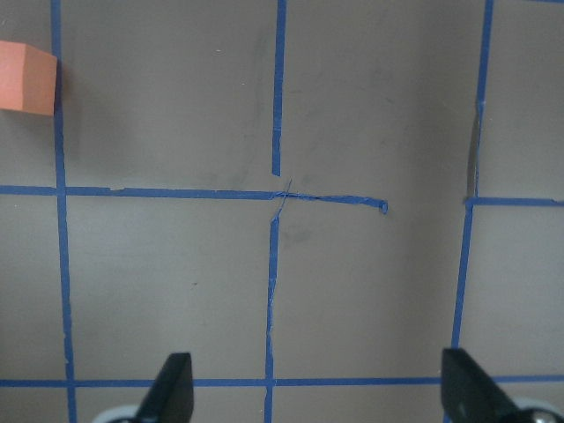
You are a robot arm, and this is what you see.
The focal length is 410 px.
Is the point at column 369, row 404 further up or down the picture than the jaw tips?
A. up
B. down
B
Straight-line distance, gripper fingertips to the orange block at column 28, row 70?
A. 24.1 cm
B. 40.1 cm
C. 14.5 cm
B
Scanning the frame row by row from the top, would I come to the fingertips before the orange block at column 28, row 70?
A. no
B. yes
A
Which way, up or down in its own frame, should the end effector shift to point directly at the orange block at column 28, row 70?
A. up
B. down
A
